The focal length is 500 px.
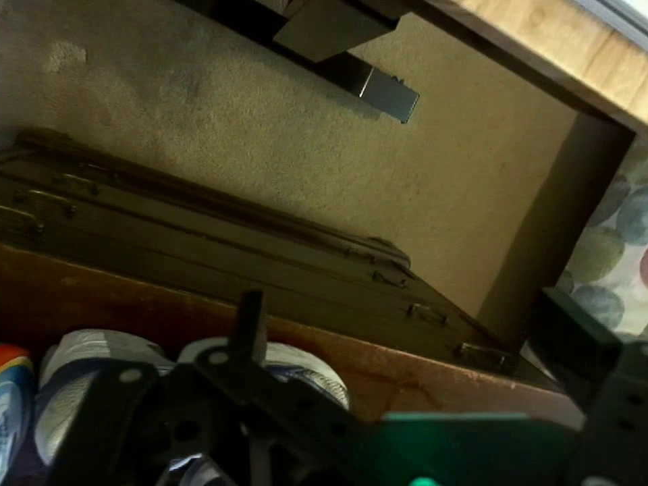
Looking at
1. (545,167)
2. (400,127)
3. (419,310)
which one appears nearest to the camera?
(419,310)

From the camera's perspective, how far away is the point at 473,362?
588 millimetres

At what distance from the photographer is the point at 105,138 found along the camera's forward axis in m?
1.116

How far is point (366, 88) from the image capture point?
109.8 centimetres

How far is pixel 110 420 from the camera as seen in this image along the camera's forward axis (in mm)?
92

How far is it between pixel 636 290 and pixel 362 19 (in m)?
0.921

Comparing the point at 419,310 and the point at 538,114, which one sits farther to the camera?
the point at 538,114

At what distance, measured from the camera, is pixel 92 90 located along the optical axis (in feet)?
3.562

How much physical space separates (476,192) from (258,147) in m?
0.603

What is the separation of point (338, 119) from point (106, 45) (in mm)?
549

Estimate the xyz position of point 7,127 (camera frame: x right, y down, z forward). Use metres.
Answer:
(-0.693, -0.254, 1.065)

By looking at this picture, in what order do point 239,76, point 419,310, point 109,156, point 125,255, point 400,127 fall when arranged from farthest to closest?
point 400,127 → point 239,76 → point 109,156 → point 419,310 → point 125,255

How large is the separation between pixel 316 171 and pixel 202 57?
374 mm

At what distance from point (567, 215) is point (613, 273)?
0.314m

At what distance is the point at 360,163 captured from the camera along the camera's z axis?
1.266 m

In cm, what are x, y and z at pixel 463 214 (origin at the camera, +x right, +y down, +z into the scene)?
(38.0, -7.8, 136.6)

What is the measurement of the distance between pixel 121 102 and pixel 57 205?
0.575 metres

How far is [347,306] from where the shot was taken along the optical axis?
0.639 meters

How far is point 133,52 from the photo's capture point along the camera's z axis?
3.560ft

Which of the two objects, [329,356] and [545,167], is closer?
[329,356]

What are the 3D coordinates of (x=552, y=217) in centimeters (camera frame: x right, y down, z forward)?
(65.1, -7.2, 143.6)

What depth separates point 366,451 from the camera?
0.252 ft
